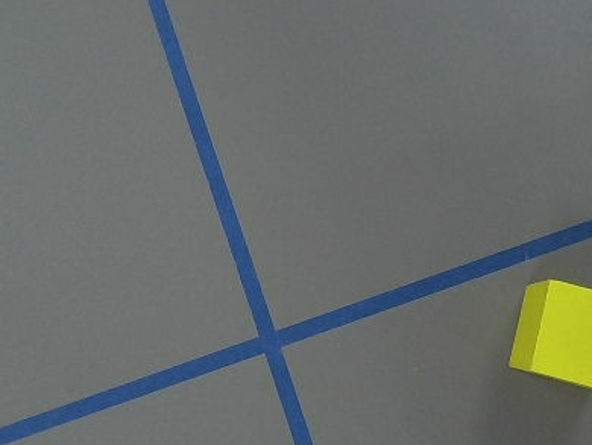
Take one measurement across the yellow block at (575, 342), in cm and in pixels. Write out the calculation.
Physical size ≈ 4.9 cm
Edges: (566, 380), (589, 288)
Size in the image = √((589 - 566)² + (380 - 288)²) = 95 px
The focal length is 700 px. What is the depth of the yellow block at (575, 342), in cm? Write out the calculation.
Depth = focal length × physical size / size in the image = 700 × 4.9 / 95 = 36.1 cm
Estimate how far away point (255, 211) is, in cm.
42.7
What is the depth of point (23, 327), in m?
0.422
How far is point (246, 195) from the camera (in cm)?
42.8
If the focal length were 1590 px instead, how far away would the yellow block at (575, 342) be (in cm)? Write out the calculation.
Depth = focal length × physical size / size in the image = 1590 × 4.9 / 95 = 82.0 cm
